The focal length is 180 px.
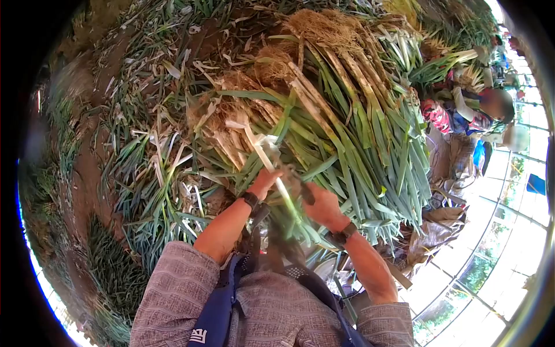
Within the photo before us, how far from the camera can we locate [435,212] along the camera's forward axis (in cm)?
133.2

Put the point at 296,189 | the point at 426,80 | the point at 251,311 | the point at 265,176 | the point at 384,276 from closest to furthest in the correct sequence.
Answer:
the point at 251,311
the point at 384,276
the point at 296,189
the point at 265,176
the point at 426,80

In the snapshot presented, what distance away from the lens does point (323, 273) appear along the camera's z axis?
1390 mm

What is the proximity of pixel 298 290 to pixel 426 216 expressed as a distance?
1.800 metres

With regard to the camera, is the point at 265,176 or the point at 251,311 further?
the point at 265,176

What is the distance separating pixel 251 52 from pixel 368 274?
53.49 inches

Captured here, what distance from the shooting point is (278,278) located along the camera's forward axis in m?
0.330

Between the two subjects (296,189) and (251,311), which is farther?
(296,189)

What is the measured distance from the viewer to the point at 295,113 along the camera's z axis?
0.609m

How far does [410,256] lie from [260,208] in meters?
1.473

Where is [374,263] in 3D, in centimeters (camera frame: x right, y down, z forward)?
(19.6, 20.1, 34.3)

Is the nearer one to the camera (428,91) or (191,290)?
(191,290)

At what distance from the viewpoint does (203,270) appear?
0.750 feet

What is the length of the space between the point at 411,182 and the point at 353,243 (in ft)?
1.188

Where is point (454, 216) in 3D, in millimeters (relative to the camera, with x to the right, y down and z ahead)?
(1617, 391, 1145)

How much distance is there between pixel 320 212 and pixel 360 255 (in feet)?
0.500

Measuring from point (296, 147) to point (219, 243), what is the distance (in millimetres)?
421

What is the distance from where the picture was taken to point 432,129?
138.3 centimetres

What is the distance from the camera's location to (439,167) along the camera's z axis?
150.3cm

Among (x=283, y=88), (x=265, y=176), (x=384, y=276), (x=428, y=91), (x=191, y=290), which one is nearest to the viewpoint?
(x=191, y=290)

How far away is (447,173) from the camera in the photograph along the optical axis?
1561mm

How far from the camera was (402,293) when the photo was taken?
4.232 ft

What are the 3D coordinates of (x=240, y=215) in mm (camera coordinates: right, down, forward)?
(-124, 96, 426)
